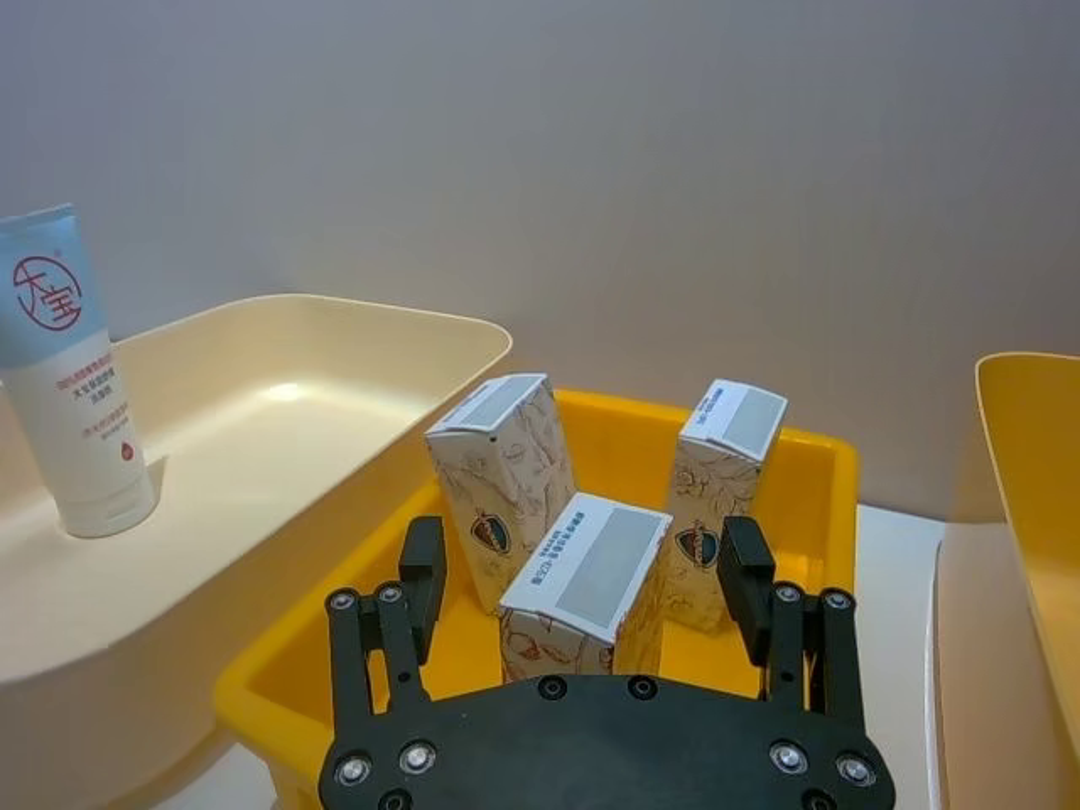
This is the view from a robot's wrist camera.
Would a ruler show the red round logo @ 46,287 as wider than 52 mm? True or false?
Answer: False
